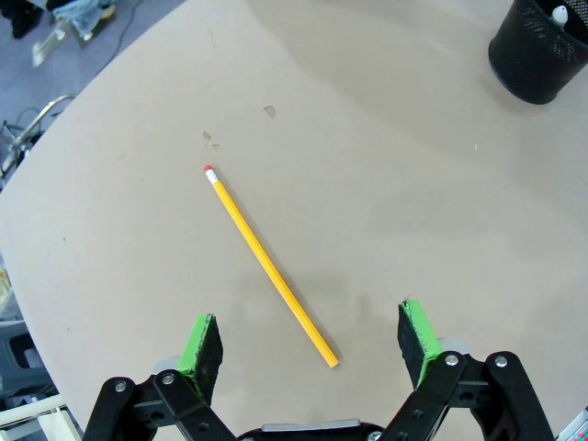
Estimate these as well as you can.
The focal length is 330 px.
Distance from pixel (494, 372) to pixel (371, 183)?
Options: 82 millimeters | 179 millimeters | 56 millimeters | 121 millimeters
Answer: 179 millimeters
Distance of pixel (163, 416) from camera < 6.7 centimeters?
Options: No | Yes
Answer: No
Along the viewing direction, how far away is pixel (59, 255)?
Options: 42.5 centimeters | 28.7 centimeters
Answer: 28.7 centimeters
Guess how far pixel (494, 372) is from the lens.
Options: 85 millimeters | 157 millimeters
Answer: 85 millimeters
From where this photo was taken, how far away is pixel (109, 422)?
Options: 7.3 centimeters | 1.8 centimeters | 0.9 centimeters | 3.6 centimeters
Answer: 7.3 centimeters
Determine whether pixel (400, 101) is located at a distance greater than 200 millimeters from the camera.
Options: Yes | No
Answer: Yes
